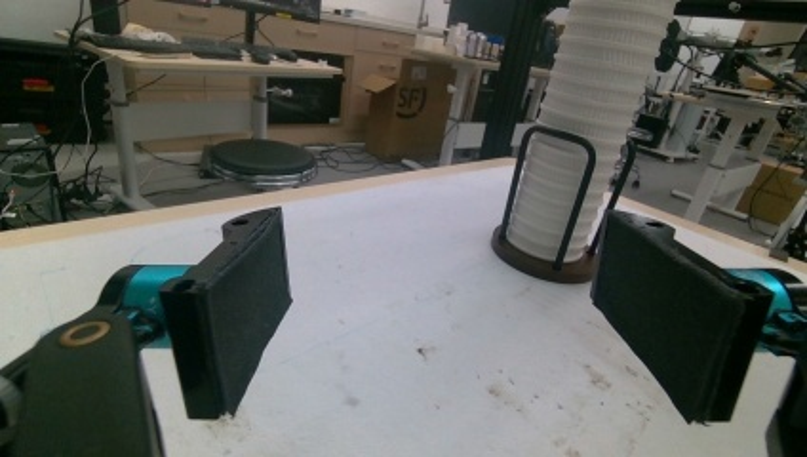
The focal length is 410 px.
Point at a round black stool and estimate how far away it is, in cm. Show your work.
Location: (265, 162)
Edge pixels: (208, 164), (314, 164)
Span in the image = 314 - 208 = 106 px
Actual span: about 29.3 cm
Distance = focal length * actual span / span in the image = 410 * 29.3 / 106 = 113.3 cm
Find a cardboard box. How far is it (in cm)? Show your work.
Location: (410, 99)
Edge pixels: (408, 59), (408, 157)
Span in the image = 157 - 59 = 98 px
Actual span: about 60.9 cm
Distance = focal length * actual span / span in the image = 410 * 60.9 / 98 = 254.8 cm
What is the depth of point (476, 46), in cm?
221.7
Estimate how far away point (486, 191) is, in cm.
58.9
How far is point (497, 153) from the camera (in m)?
1.495
